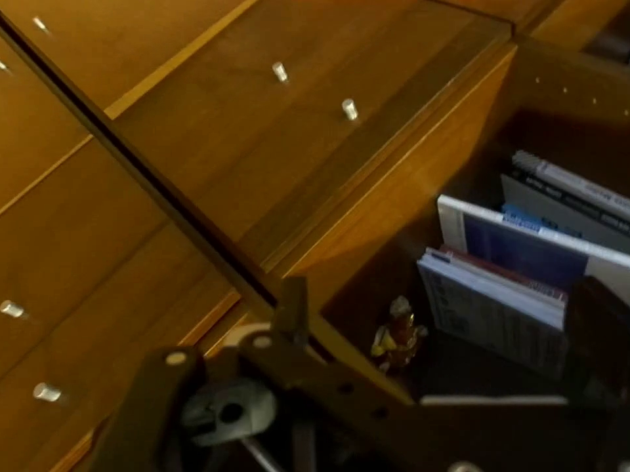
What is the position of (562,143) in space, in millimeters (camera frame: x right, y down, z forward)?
(281, -105, 532)

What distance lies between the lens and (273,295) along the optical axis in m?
0.42

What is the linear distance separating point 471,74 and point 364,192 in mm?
161

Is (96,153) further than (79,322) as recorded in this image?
Yes

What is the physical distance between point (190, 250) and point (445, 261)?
30.1cm

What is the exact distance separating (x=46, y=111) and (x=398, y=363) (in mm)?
571

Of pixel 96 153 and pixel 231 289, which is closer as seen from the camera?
pixel 231 289

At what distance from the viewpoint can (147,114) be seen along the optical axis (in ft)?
1.91

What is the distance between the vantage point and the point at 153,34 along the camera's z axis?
667 millimetres

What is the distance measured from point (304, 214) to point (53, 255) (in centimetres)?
27.1

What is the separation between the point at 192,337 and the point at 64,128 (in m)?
0.38

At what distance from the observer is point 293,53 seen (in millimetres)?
549

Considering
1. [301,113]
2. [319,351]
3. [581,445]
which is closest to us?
[581,445]

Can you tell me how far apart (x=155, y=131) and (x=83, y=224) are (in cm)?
13.0

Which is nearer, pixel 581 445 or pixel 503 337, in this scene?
pixel 581 445

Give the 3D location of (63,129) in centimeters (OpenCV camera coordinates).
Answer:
(-31.1, -13.3, 62.2)

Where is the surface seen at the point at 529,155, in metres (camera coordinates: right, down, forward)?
(0.264, -0.100, 0.578)

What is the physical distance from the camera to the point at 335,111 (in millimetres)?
483

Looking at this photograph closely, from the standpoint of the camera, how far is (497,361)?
691mm

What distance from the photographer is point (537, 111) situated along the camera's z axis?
0.52 metres

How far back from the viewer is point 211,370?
0.12m

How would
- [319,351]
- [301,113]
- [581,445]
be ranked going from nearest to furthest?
[581,445]
[319,351]
[301,113]

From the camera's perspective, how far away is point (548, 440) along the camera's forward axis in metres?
0.08
